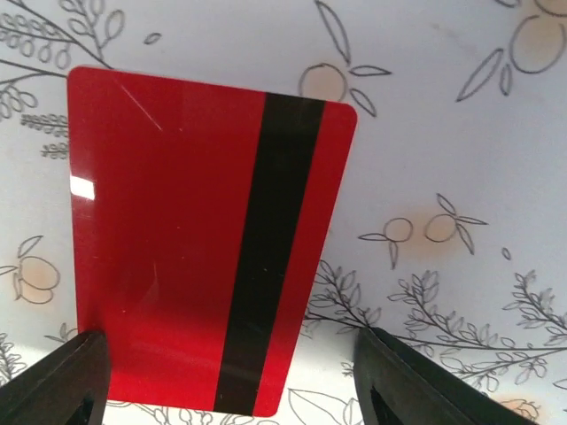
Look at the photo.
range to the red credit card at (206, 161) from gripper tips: 0.049 metres
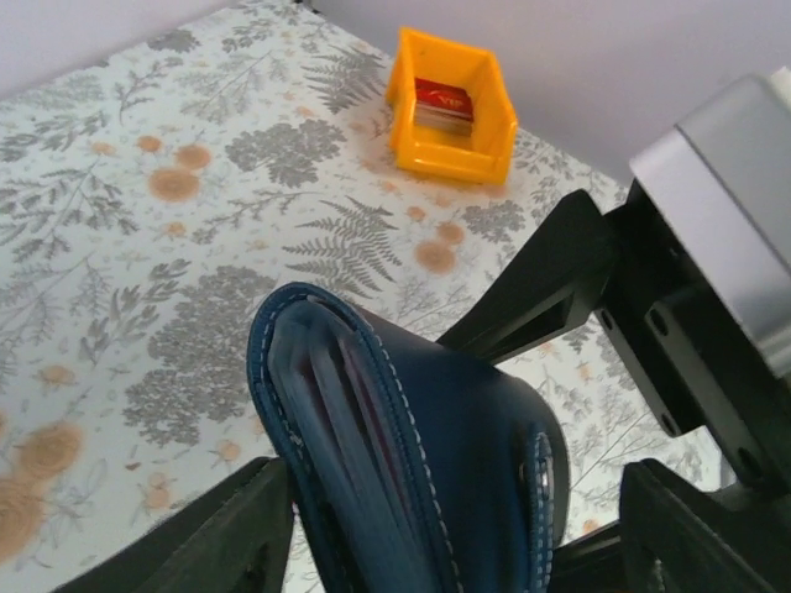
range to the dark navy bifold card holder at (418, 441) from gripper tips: 0.013 metres
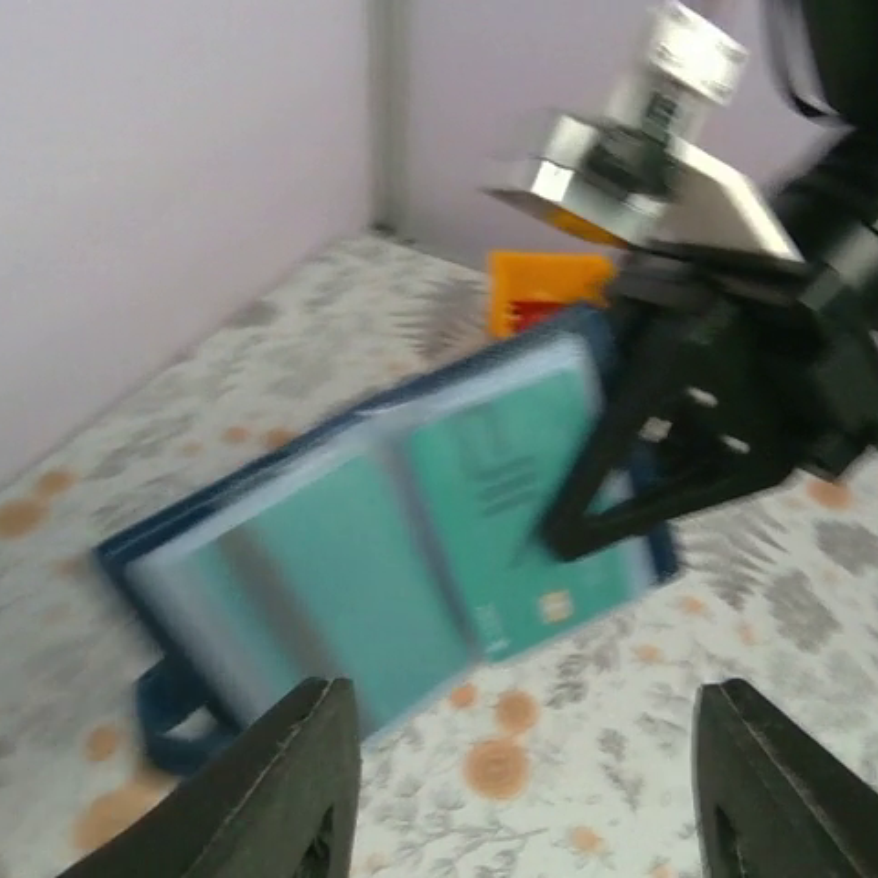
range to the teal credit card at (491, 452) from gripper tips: 0.142 metres
